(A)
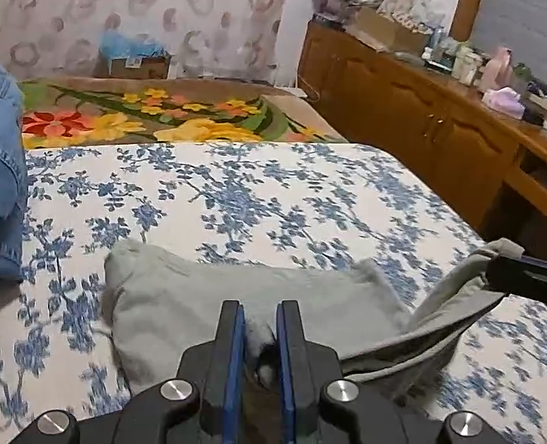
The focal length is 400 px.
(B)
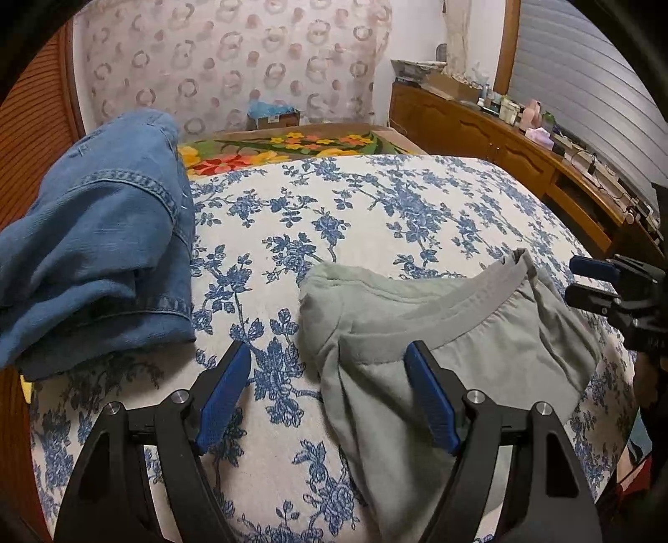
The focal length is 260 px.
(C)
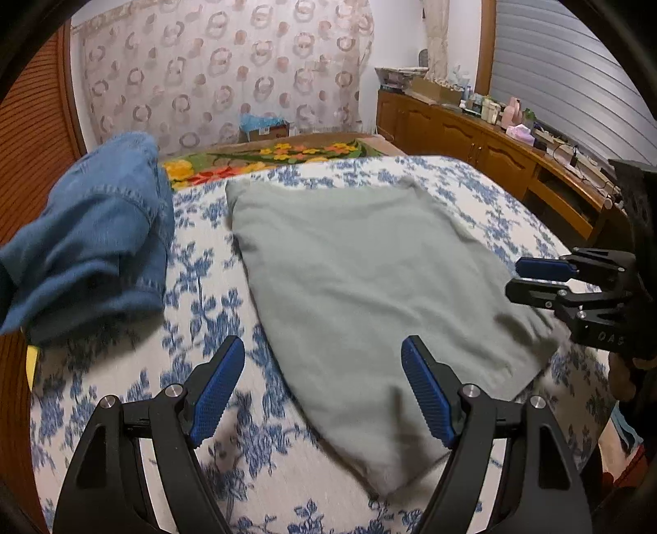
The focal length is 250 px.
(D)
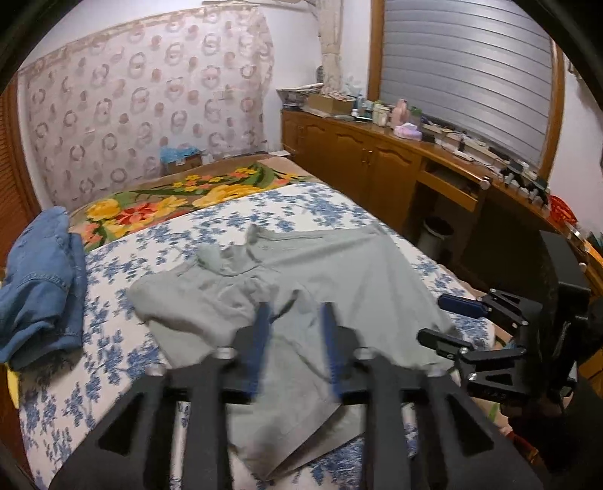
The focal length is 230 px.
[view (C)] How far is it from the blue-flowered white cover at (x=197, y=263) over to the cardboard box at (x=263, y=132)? About 166.5cm.
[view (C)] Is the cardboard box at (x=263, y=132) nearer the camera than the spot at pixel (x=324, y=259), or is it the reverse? The spot at pixel (x=324, y=259).
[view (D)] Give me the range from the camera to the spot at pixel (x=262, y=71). About 159.5cm.
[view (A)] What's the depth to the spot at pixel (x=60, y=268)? About 27.3cm.
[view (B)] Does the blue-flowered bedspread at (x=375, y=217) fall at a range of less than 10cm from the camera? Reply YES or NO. NO.
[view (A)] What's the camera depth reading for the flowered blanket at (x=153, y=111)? About 118.3cm.
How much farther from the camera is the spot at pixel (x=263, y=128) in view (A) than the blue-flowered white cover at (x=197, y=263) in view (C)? 105.9cm.
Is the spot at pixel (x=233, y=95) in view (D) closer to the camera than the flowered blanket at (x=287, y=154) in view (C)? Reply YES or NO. NO.
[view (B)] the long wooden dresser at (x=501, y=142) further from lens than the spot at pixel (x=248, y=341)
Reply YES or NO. YES.
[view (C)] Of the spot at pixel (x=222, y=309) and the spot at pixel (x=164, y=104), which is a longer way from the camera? The spot at pixel (x=164, y=104).
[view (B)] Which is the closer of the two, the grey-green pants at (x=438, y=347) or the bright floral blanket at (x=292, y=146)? The grey-green pants.
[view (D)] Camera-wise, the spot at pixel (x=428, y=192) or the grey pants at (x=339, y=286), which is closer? The grey pants at (x=339, y=286).
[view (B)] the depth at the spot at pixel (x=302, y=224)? About 21.0cm.
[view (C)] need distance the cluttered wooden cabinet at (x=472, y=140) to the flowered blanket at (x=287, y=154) About 106.2cm.
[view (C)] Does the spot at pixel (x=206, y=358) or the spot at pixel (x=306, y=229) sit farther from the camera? The spot at pixel (x=306, y=229).
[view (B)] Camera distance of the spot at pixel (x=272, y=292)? About 16.5cm.
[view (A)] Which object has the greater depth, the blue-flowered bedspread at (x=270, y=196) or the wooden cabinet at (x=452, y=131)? The wooden cabinet.
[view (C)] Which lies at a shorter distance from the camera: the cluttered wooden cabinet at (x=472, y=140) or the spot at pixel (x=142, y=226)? The spot at pixel (x=142, y=226).
